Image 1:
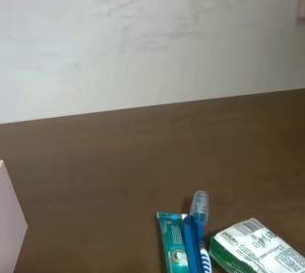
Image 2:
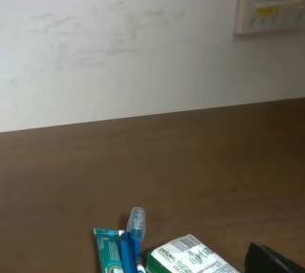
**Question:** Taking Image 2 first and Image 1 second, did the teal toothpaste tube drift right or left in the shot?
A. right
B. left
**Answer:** A.

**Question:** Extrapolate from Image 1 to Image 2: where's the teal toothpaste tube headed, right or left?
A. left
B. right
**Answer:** A.

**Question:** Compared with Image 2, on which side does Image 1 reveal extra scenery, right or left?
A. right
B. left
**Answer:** B.

